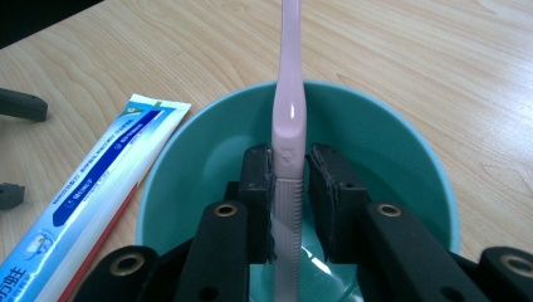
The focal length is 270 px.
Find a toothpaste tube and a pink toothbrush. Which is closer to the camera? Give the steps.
Toothpaste tube: at (43, 267), depth ≈ 14.4 cm
Pink toothbrush: at (289, 115), depth ≈ 8.7 cm
Comparison: 8.7 < 14.4
Closer: pink toothbrush
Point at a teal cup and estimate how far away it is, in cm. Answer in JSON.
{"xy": [353, 123], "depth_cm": 10.3}
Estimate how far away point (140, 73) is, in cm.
26.9
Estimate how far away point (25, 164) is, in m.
0.224
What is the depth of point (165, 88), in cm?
25.3
